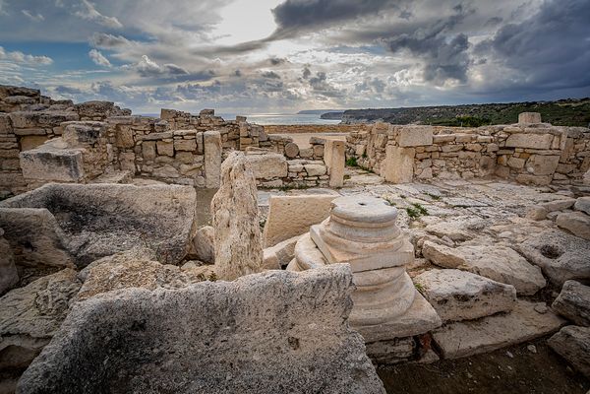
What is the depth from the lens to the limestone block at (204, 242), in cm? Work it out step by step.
Opposite edges: (206, 225), (207, 263)
True span across the line of sight ≈ 36.4 cm
Span in the image = √((207 - 206)² + (263 - 225)²) = 38 px
Focal length ≈ 300 px
Depth = focal length × true span / span in the image = 300 × 36.4 / 38 = 287.4 cm
